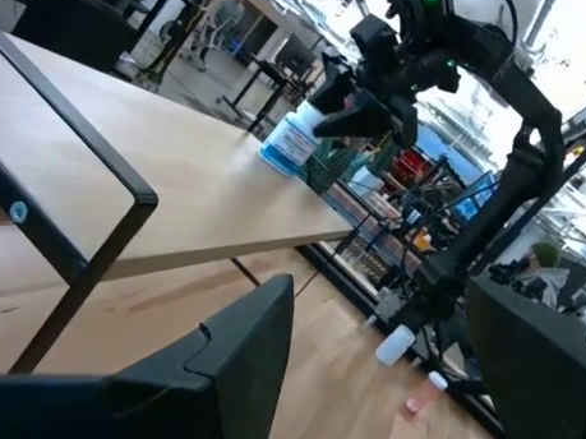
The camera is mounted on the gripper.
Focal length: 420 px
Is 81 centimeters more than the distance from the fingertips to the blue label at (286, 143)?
Yes.
